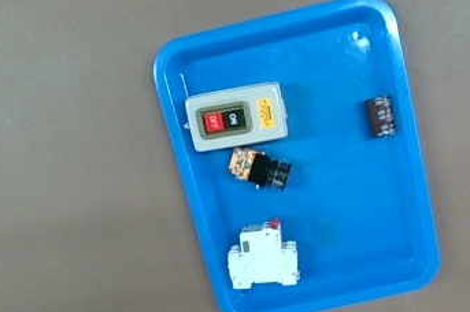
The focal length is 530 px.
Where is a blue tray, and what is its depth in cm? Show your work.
Location: (355, 210)
Edge pixels: (267, 17), (334, 306)
Size in the image = √((334 - 267)² + (306 - 17)²) = 297 px
Physical size ≈ 33.0 cm
Distance from the camera = focal length × physical size / size in the image = 530 × 33.0 / 297 = 58.9 cm
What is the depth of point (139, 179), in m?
0.617
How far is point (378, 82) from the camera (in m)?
0.593
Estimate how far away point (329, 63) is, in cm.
58.8
